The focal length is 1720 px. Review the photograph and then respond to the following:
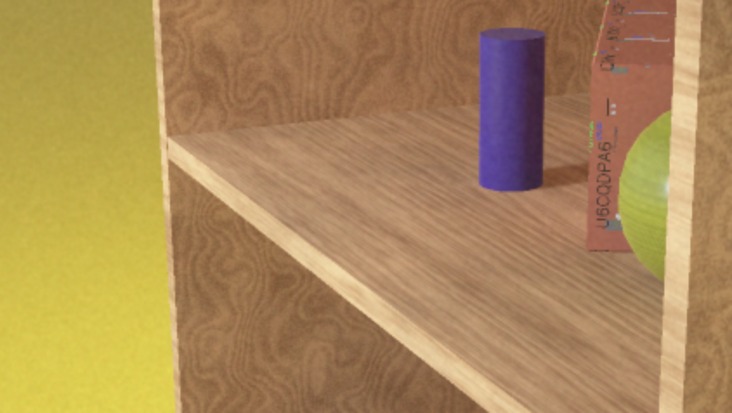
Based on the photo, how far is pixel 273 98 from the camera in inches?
28.49

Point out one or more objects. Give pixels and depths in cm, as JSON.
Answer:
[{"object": "cylinder", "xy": [512, 108], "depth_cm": 61.5}]

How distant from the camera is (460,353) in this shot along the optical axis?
1.538ft

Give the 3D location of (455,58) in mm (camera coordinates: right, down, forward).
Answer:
(39, -65, 752)

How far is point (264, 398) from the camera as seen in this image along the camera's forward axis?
0.76 m

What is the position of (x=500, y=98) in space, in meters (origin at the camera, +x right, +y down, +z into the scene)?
(0.048, -0.039, 0.615)

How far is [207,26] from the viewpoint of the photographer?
0.70 meters

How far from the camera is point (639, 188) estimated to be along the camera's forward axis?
19.45 inches

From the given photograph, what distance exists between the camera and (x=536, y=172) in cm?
62.6

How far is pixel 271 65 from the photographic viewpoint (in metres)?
0.72

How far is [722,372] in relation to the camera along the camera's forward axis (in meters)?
0.36
